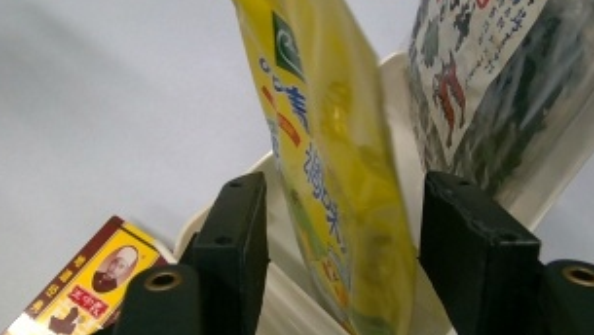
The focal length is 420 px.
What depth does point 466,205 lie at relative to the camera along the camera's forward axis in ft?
0.273

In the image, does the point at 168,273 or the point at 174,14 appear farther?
the point at 174,14

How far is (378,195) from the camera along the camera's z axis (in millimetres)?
95

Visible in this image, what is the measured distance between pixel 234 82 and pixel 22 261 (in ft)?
0.698

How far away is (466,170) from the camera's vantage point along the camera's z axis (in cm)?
18.6

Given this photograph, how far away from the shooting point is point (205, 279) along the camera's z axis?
0.073 meters

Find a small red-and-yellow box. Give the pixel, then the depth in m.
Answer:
(86, 283), 0.257 m

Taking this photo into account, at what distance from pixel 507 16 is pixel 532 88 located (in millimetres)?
31

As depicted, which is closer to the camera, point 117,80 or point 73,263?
point 73,263

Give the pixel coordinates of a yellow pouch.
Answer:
(326,137)

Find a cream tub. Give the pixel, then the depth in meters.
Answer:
[306, 330], 0.232 meters

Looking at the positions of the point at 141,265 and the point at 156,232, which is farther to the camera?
the point at 156,232

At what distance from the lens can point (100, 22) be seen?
1.464 ft

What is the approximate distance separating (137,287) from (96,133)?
328 millimetres

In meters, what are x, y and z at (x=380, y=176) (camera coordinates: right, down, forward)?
(0.019, 0.002, 0.094)

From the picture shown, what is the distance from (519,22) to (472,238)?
10.6cm

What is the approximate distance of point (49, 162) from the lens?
13.56 inches

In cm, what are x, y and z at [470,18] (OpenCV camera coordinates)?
(7.4, -6.3, 17.9)

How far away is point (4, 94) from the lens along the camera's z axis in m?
0.395

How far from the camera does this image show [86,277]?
259 mm
